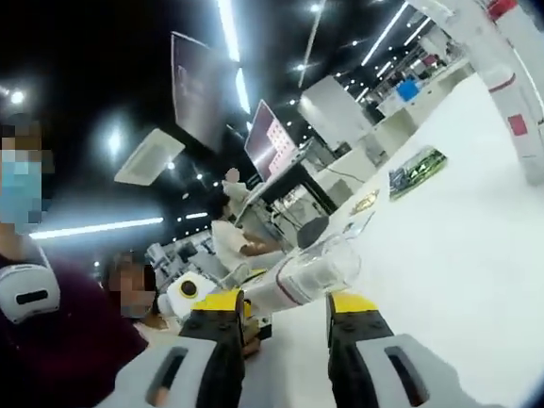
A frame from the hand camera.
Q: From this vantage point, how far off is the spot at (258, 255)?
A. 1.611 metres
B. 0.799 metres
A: A
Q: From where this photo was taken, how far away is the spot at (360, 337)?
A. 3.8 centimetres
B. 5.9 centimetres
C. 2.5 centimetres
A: B
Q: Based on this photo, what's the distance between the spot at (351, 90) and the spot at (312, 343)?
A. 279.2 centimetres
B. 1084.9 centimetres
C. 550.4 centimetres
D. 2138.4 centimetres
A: C
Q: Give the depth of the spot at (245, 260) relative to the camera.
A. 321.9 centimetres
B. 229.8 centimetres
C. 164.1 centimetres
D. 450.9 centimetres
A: C
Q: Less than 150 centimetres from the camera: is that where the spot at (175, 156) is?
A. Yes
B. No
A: B
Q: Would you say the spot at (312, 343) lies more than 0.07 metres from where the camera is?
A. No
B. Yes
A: B
